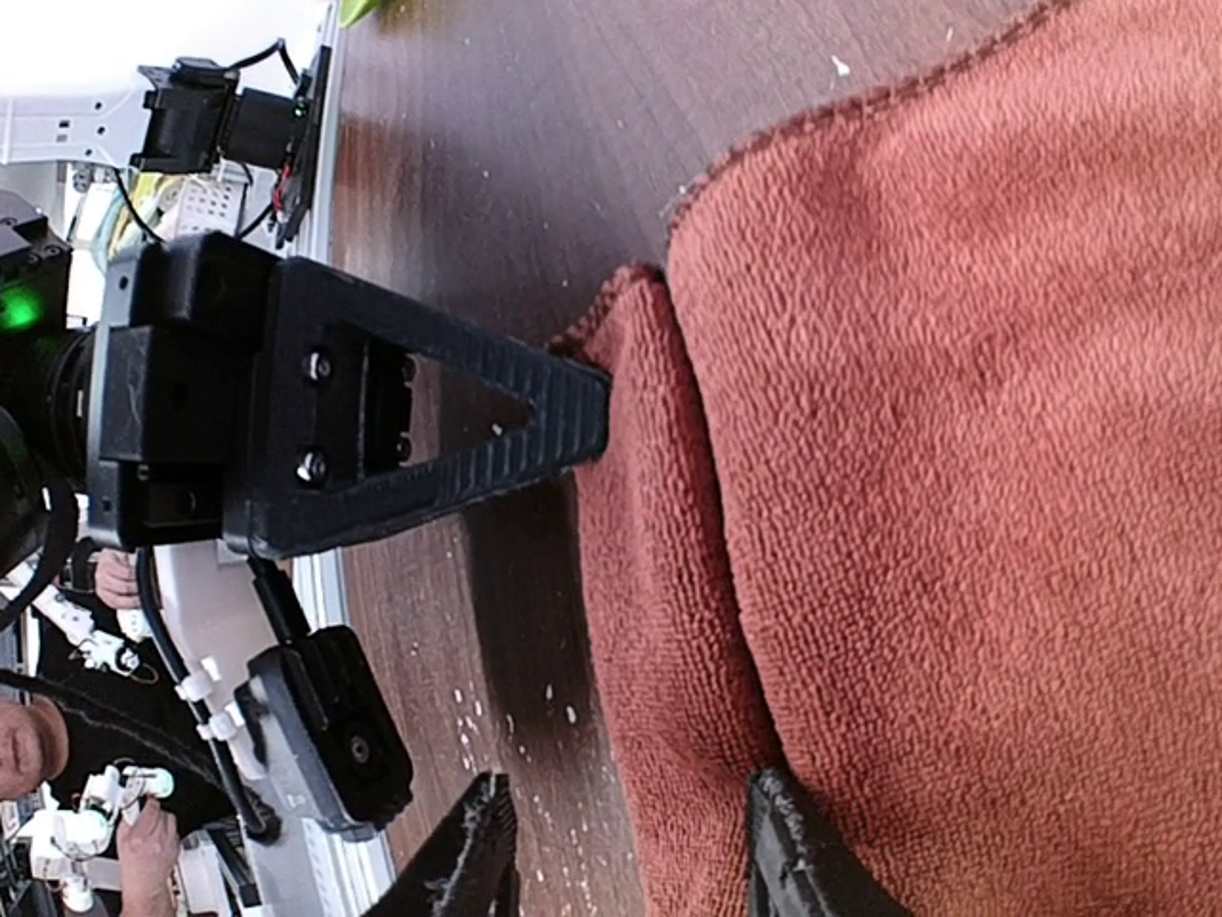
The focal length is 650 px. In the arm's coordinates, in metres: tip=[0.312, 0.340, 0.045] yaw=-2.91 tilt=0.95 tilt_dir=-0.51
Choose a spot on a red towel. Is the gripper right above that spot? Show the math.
Red towel: at (902, 505)
Where the gripper would land: (688, 780)
Offset right in the picture ≈ 0.038 m
Offset up in the picture ≈ 0.045 m
Picture right, in the arm's axes = (cos(yaw), sin(yaw)) = (cos(-2.91), sin(-2.91)) = (-0.973, -0.230)
Picture up, in the arm's axes = (-sin(yaw), cos(yaw)) = (0.230, -0.973)
Move = offset right * picture right + offset up * picture up = 0.038 * (-0.973, -0.230) + 0.045 * (0.230, -0.973) = (-0.027, -0.053) m
Goal = tip + move = (0.312, 0.340) + (-0.027, -0.053) = (0.285, 0.287) m
Length of the move = sqrt((-0.027)^2 + (-0.053)^2) = 0.059 m
Lined up (within 0.02 m)? 0.059 >= 0.02, so no
